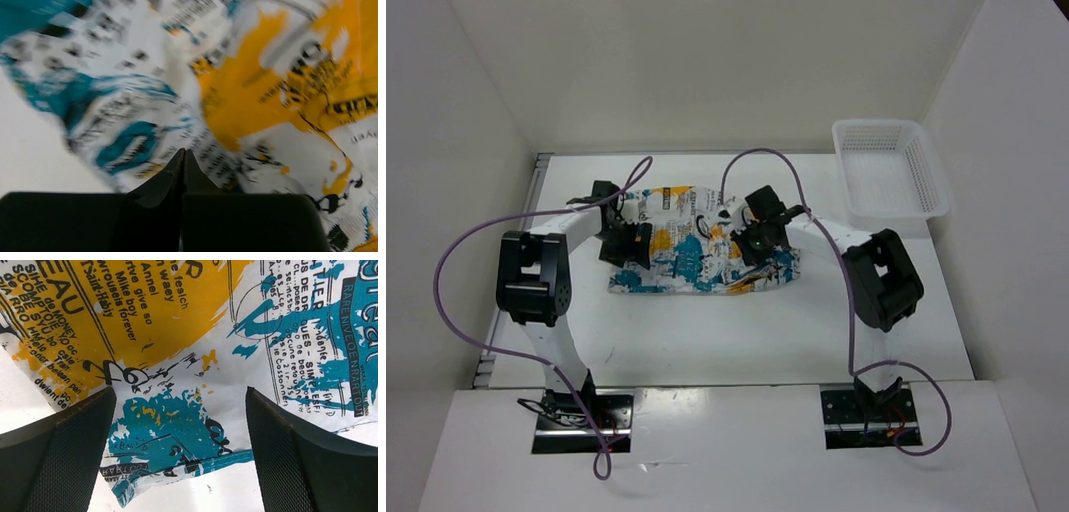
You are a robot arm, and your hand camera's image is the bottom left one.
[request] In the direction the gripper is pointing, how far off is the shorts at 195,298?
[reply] About 0.023 meters
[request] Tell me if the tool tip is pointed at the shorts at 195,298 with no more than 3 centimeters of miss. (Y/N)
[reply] N
